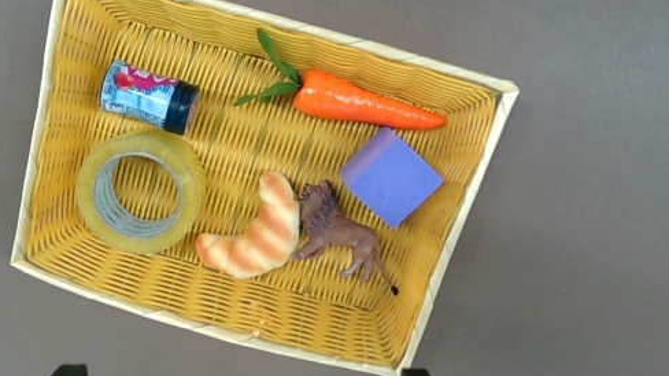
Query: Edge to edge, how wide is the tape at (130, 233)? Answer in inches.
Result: 4in
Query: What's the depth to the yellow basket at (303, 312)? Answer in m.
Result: 0.53m
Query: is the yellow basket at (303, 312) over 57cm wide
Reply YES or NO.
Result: NO
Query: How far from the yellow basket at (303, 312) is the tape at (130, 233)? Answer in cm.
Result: 19cm
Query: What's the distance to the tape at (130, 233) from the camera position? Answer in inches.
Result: 19in
